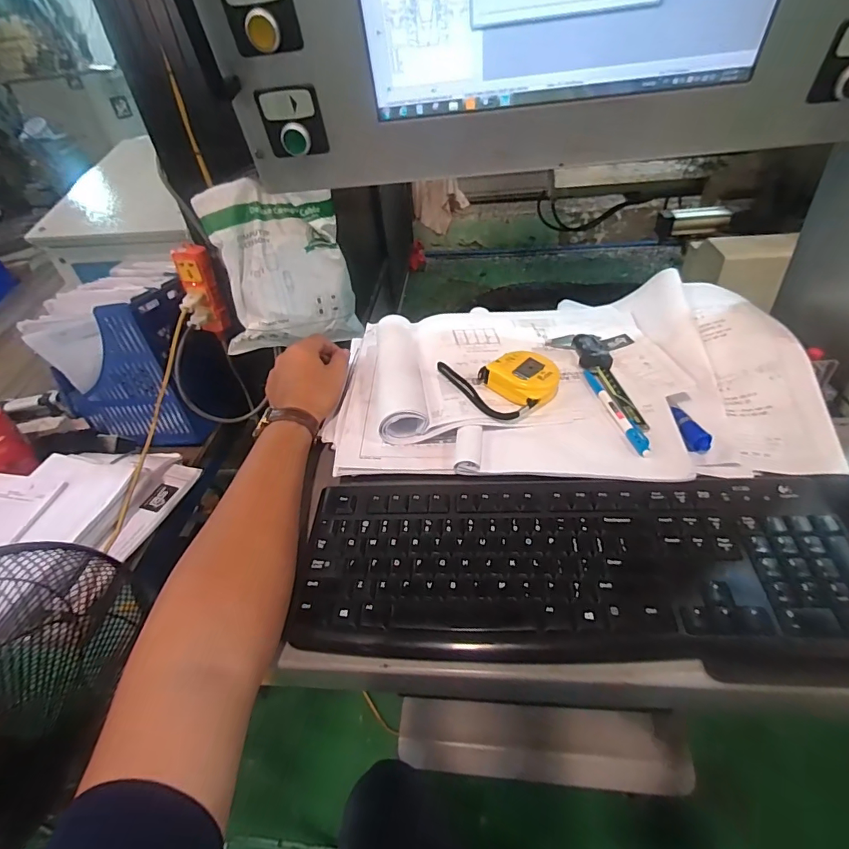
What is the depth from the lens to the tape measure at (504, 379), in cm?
49.3
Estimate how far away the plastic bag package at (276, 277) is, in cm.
72.7
